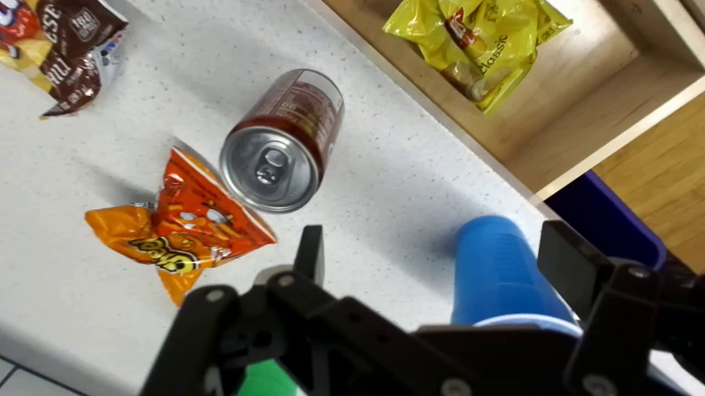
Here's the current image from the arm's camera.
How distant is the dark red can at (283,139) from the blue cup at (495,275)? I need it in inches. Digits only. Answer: 6.8
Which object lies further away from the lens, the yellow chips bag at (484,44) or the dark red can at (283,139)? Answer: yellow chips bag
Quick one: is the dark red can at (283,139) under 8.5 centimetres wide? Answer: Yes
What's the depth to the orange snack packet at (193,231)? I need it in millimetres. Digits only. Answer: 316
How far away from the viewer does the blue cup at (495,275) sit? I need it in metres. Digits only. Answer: 0.276
